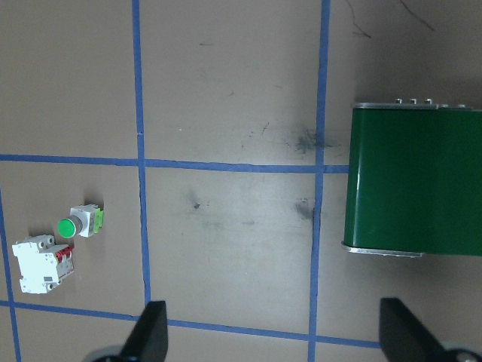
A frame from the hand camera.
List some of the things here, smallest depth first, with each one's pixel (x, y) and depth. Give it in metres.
green push button: [66, 228]; 0.452 m
white circuit breaker: [44, 265]; 0.497 m

